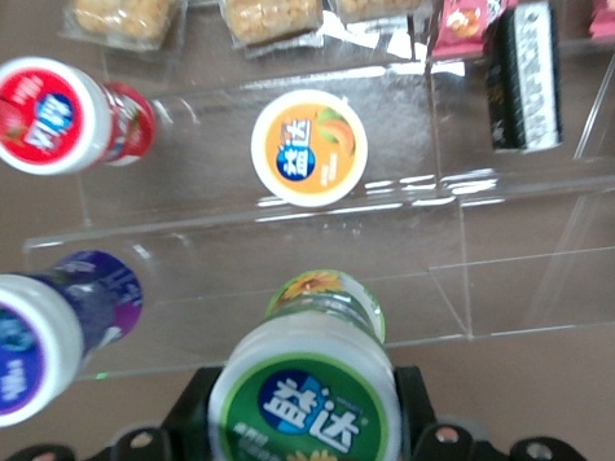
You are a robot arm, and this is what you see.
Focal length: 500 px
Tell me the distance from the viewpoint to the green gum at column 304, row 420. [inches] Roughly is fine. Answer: 5
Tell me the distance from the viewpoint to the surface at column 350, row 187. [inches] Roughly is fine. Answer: 9
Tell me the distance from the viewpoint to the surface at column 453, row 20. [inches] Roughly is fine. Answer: 12
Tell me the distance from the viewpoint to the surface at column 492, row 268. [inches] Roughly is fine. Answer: 16
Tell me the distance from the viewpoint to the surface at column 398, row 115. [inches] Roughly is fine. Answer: 15
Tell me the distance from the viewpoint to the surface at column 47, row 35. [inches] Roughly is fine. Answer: 16
